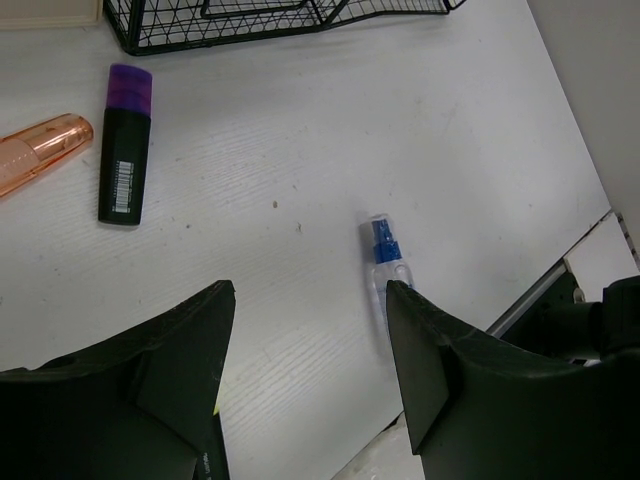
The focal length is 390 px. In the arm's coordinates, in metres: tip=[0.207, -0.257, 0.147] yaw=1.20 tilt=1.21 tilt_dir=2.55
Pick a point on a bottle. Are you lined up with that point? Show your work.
Bottle: at (30, 150)
Where the gripper would land if lowered straight down: (208, 315)
Offset right in the picture ≈ -0.112 m
Offset up in the picture ≈ 0.087 m
Picture right, in the arm's axes = (cos(yaw), sin(yaw)) = (cos(1.20), sin(1.20)) = (0.362, 0.932)
Picture up, in the arm's axes = (-sin(yaw), cos(yaw)) = (-0.932, 0.362)
Move = offset right × picture right + offset up × picture up = -0.112 × (0.362, 0.932) + 0.087 × (-0.932, 0.362) = (-0.122, -0.073) m
Goal = tip + move = (0.207, -0.257) + (-0.122, -0.073) = (0.085, -0.330) m
Length of the move = √((-0.122)² + (-0.073)²) = 0.142 m
Lined up (within 0.02 m)? 0.142 ≥ 0.02, so no
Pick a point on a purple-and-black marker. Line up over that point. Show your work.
Purple-and-black marker: at (127, 112)
Where the gripper would land if lowered straight down: (208, 315)
Offset right in the picture ≈ -0.067 m
Offset up in the picture ≈ 0.124 m
Picture right, in the arm's axes = (cos(yaw), sin(yaw)) = (cos(1.20), sin(1.20)) = (0.362, 0.932)
Picture up, in the arm's axes = (-sin(yaw), cos(yaw)) = (-0.932, 0.362)
Move = offset right × picture right + offset up × picture up = -0.067 × (0.362, 0.932) + 0.124 × (-0.932, 0.362) = (-0.140, -0.018) m
Goal = tip + move = (0.207, -0.257) + (-0.140, -0.018) = (0.067, -0.275) m
Length of the move = √((-0.140)² + (-0.018)²) = 0.141 m
Lined up before moving (within 0.02 m)? 0.141 ≥ 0.02, so no
